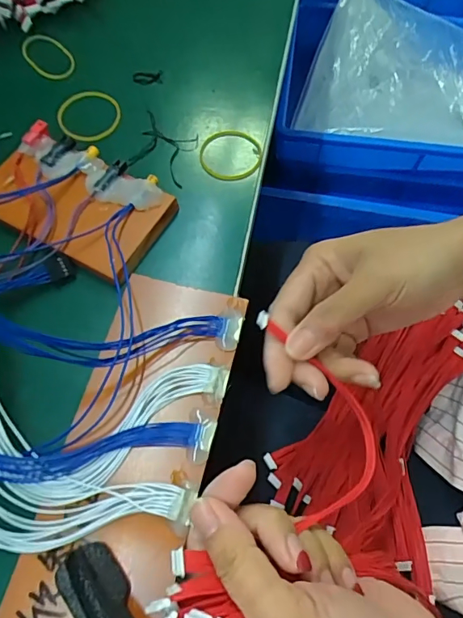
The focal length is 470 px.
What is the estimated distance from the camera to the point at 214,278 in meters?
0.296

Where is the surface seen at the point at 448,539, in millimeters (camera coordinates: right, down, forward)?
(154, 163, 330)

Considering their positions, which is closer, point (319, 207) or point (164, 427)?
point (164, 427)

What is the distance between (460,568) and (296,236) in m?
0.495

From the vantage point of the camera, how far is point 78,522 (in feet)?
0.742

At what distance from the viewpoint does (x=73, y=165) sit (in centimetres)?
31.3

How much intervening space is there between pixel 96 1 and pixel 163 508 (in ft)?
1.408

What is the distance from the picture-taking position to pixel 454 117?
28.86 inches

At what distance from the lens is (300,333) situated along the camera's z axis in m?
0.270

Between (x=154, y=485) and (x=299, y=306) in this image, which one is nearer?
(x=154, y=485)

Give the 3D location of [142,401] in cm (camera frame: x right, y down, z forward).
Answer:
(-4.7, 4.9, 25.1)

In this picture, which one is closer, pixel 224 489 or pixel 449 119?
pixel 224 489

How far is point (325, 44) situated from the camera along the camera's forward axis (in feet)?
2.299

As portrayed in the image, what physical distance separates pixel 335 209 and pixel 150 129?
15.19 inches

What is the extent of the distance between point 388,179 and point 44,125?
548 millimetres

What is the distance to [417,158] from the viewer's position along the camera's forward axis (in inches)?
26.29

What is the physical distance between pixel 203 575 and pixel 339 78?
704mm

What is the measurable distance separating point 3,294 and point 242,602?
0.684 feet

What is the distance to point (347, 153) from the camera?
67.6cm

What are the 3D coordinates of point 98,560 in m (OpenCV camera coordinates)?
(-0.061, 0.115, 0.217)

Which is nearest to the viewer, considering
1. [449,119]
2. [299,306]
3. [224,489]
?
[224,489]

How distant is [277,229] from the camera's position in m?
0.711

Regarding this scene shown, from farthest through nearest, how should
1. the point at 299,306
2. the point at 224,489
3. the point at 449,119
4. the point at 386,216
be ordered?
the point at 449,119 → the point at 386,216 → the point at 299,306 → the point at 224,489
